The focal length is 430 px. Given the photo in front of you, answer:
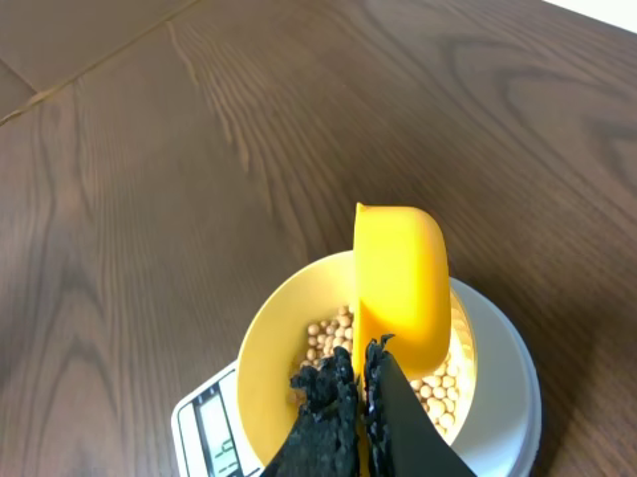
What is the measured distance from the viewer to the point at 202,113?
55.3 centimetres

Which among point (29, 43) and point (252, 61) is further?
point (29, 43)

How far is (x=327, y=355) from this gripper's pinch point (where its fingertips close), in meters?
0.158

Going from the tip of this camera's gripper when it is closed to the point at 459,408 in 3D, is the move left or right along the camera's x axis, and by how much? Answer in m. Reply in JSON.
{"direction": "right", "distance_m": 0.058}

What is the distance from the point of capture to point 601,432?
212 millimetres

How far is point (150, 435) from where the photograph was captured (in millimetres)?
319

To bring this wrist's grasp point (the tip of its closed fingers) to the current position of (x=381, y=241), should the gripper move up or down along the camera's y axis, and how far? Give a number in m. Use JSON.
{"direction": "up", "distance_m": 0.033}

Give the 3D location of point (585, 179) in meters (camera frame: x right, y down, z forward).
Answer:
(0.191, -0.042, 0.294)

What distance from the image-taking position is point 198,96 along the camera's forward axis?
586 millimetres

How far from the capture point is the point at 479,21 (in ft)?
1.452

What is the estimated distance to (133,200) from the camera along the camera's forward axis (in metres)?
0.500

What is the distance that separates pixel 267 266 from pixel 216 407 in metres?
0.119

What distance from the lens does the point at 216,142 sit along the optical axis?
1.646ft

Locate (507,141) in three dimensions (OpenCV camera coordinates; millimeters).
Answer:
(154, -80, 341)

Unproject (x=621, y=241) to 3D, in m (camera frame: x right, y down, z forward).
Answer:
(0.193, 0.002, 0.261)

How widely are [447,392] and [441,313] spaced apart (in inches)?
3.81

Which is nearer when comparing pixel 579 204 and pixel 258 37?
pixel 579 204

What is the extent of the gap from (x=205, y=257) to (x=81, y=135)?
1.270 ft

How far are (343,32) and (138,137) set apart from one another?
29.9 cm

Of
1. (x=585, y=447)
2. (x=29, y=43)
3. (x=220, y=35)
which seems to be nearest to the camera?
(x=585, y=447)

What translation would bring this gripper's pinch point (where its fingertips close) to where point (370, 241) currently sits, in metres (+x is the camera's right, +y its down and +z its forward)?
(0.011, -0.033, 0.042)

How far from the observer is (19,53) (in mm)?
745

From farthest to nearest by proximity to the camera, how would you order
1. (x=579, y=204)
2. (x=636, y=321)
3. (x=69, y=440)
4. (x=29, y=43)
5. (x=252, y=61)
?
(x=29, y=43), (x=252, y=61), (x=69, y=440), (x=579, y=204), (x=636, y=321)

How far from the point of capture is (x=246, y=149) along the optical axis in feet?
1.552

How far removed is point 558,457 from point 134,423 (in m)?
0.287

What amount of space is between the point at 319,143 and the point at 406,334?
0.327 meters

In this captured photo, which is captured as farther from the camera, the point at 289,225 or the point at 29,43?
the point at 29,43
